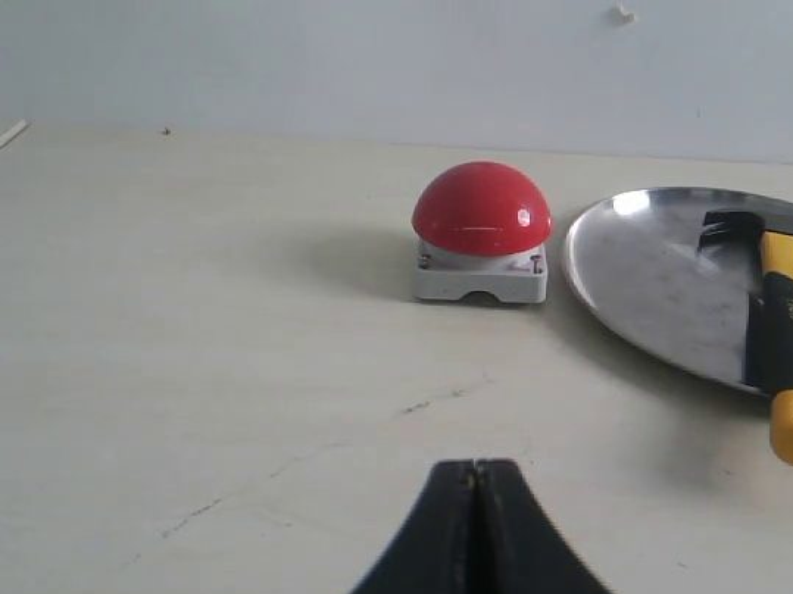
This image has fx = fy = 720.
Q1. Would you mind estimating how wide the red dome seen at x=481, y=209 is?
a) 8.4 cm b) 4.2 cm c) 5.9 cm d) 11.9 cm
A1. a) 8.4 cm

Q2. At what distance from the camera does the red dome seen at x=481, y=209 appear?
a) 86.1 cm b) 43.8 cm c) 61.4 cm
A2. b) 43.8 cm

